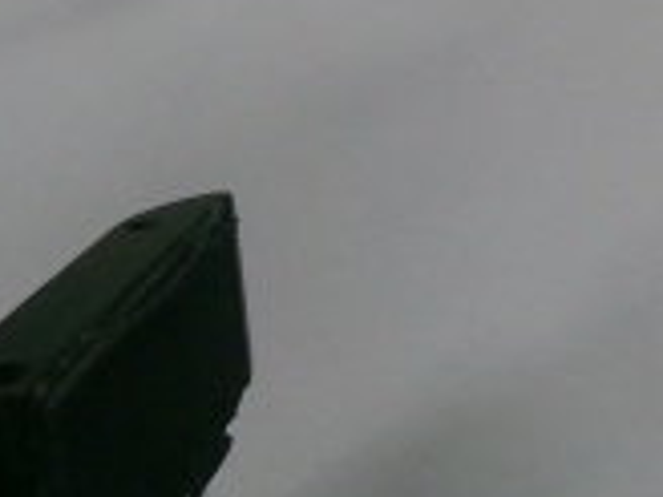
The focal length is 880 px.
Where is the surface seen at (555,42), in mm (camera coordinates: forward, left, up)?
(190, -50, 47)

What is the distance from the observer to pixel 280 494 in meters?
0.142

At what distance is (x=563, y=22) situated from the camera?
0.635ft

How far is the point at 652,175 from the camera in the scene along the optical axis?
0.168 meters

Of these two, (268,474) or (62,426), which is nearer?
(62,426)

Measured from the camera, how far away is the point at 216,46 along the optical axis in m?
0.196

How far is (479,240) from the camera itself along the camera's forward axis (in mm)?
164

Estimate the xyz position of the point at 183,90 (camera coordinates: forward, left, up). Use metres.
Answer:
(0.190, 0.029, 0.033)

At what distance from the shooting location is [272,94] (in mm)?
188

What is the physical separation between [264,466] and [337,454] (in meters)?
0.011

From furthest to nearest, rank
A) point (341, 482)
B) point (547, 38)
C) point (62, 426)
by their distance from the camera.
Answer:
point (547, 38) → point (341, 482) → point (62, 426)

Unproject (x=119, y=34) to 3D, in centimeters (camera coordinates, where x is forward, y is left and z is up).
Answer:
(20.0, 4.5, 4.7)

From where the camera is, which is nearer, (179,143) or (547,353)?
(547,353)

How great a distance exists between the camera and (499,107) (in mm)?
181

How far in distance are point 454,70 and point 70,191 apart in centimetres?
8.0

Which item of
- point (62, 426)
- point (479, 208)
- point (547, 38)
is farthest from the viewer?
point (547, 38)

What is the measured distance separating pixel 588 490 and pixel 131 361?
8.7cm

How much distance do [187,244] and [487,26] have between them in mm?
128

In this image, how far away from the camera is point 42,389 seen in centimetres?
6.8

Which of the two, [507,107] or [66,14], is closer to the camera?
[507,107]

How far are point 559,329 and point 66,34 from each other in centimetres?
12.4

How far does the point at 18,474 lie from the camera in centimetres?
6.8

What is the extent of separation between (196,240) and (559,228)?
94 millimetres
